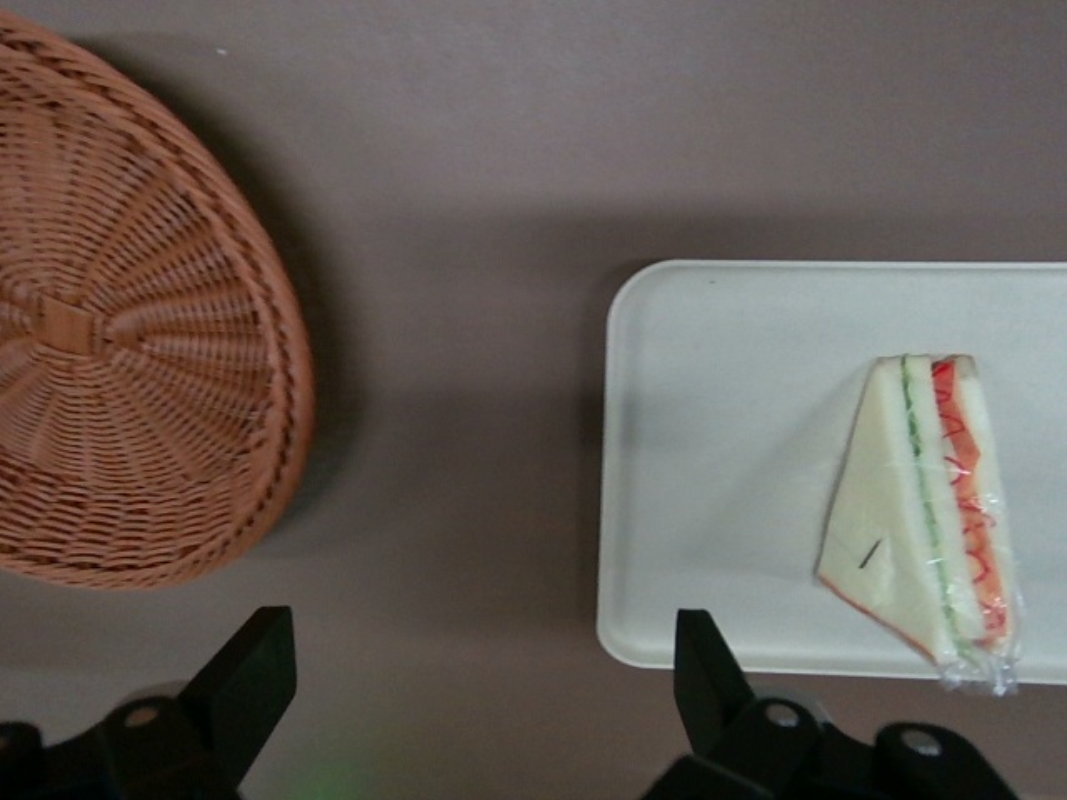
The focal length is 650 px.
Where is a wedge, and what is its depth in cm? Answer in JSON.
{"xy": [934, 509], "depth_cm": 30.4}
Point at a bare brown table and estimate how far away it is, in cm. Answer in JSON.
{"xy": [502, 199], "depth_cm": 31.9}
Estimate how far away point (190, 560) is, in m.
0.36
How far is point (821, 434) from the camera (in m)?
0.36
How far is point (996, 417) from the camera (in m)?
0.35
